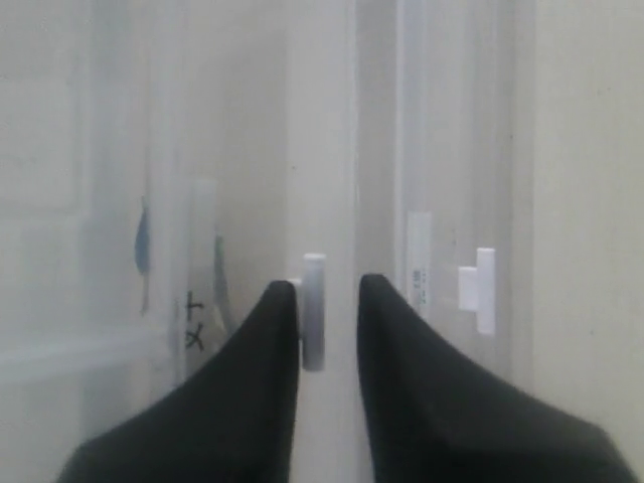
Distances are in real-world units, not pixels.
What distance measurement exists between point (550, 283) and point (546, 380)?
1.37 inches

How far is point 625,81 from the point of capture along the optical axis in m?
0.170

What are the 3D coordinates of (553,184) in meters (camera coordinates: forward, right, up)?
(0.185, 0.087, 0.013)

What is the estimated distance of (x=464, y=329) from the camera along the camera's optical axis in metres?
0.207

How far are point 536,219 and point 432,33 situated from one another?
0.099 m

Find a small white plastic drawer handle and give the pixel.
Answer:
(313, 312)

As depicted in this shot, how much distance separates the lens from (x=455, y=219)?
0.213 meters

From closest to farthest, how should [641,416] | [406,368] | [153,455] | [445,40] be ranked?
[153,455], [406,368], [641,416], [445,40]

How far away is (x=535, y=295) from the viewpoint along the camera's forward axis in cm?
18.6

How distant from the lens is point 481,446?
0.054 metres

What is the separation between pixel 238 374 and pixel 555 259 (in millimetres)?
143

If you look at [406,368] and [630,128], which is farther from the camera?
[630,128]

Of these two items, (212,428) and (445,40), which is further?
(445,40)

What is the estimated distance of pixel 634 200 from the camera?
0.543ft

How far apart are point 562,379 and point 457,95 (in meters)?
0.121

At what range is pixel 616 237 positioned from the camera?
16.8 cm

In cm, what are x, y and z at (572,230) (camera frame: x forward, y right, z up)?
(17.9, 9.0, -0.4)

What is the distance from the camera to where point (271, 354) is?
0.288 ft
